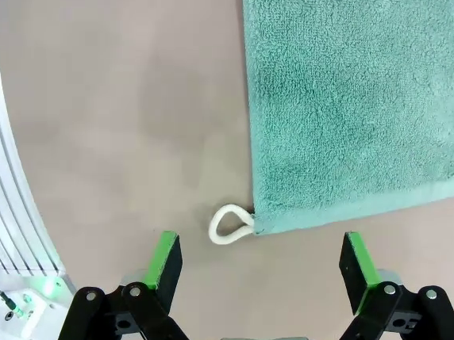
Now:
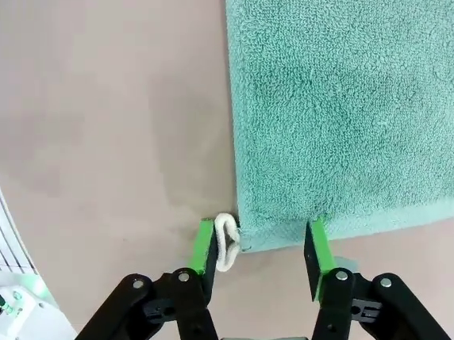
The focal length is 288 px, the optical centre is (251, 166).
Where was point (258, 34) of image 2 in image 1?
[271, 53]
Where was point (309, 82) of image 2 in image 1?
[312, 91]
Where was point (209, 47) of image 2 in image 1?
[230, 64]
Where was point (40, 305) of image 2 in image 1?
[51, 306]
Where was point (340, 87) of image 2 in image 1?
[336, 94]
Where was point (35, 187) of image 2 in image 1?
[67, 188]
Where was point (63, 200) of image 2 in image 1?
[95, 199]
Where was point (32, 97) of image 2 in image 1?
[67, 106]
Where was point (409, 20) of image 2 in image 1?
[393, 35]
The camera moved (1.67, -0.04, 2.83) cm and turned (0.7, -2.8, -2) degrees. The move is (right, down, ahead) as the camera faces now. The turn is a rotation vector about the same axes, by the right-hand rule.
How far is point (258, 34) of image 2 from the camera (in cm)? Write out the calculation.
In image 1: (271, 53)
Lens distortion: too large to triangulate
Estimated depth ≈ 11.8 cm
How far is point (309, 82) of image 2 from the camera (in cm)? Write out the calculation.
In image 1: (312, 91)
Lens distortion: small
Corrected for the turn = (312, 91) rotated by (-0.7, 2.8, 2) degrees = (329, 96)
Disparity in x = 329 − 309 = 20 px
Pixels from centre = 329 − 251 = 78 px
Depth = (focal length × move right − pixels from centre × move ahead) ÷ disparity = (288 × 1.67 − 78 × 2.83) ÷ 20 = (480.96 − 220.74) ÷ 20 = 260.22 ÷ 20 = 13.0 cm
